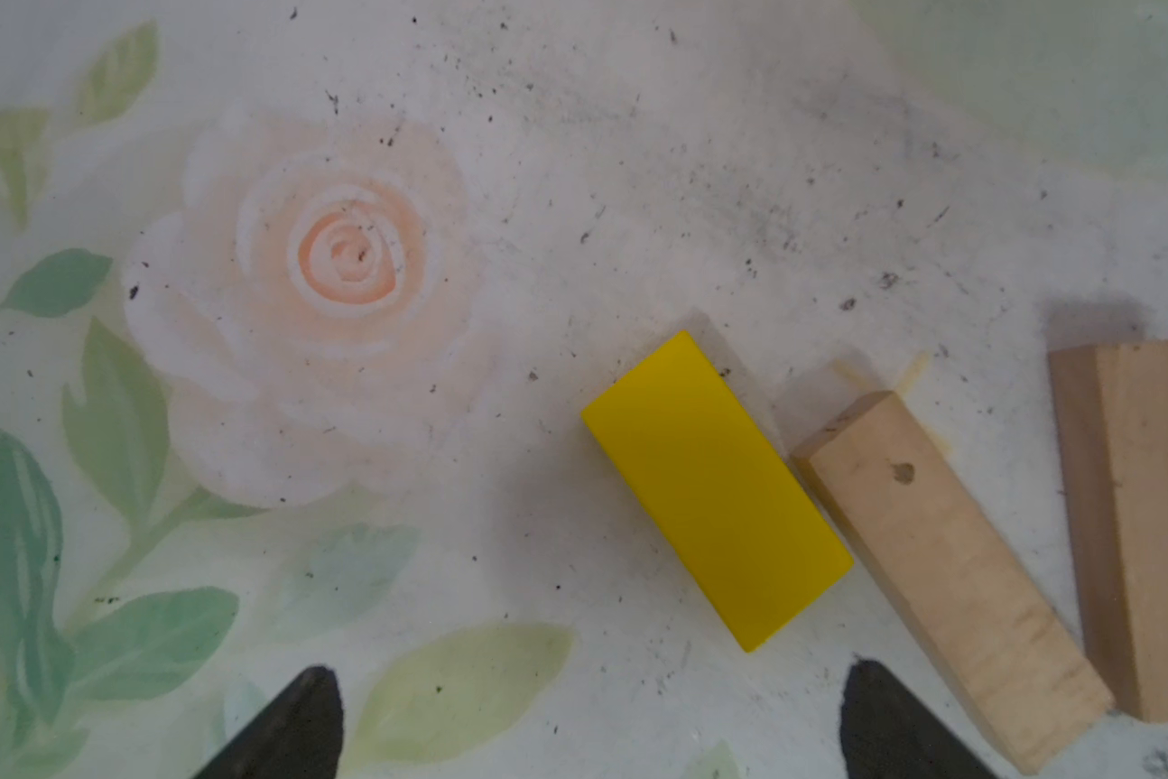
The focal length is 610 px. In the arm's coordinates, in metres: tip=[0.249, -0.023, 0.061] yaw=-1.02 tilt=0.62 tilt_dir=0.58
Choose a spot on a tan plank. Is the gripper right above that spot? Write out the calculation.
Tan plank: pixel (957, 585)
Going straight down, the gripper lands at: (594, 620)
Error right in the picture ≈ 0.078 m
Error up in the picture ≈ 0.010 m
Picture right, in the arm's axes = (cos(yaw), sin(yaw)) = (cos(-1.02), sin(-1.02)) = (0.523, -0.852)
Picture up, in the arm's axes = (-sin(yaw), cos(yaw)) = (0.852, 0.523)
Move = error right · picture right + error up · picture up = 0.078 · (0.523, -0.852) + 0.010 · (0.852, 0.523) = (0.049, -0.061) m
Target = tip + move = (0.249, -0.023) + (0.049, -0.061) = (0.298, -0.084) m
Distance to move = √(0.049² + (-0.061)²) = 0.078 m
Lined up (within 0.02 m)? 0.078 ≥ 0.02, so no
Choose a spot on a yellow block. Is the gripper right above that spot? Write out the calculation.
Yellow block: pixel (753, 540)
Going straight down, the gripper lands at: (594, 620)
Error right in the picture ≈ 0.034 m
Error up in the picture ≈ 0.019 m
Picture right, in the arm's axes = (cos(yaw), sin(yaw)) = (cos(-1.02), sin(-1.02)) = (0.523, -0.852)
Picture up, in the arm's axes = (-sin(yaw), cos(yaw)) = (0.852, 0.523)
Move = error right · picture right + error up · picture up = 0.034 · (0.523, -0.852) + 0.019 · (0.852, 0.523) = (0.034, -0.019) m
Target = tip + move = (0.249, -0.023) + (0.034, -0.019) = (0.283, -0.042) m
Distance to move = √(0.034² + (-0.019)²) = 0.039 m
Lined up (within 0.02 m)? 0.039 ≥ 0.02, so no
